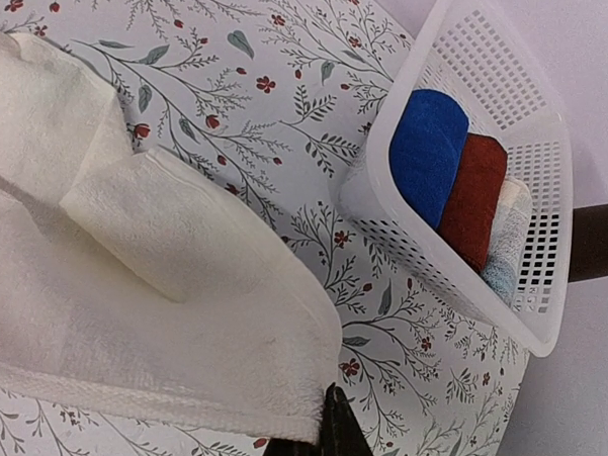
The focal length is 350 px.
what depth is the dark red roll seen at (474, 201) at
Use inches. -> 10.9in.
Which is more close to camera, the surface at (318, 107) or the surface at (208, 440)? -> The surface at (208, 440).
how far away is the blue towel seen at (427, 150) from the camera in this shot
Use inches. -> 10.1in.
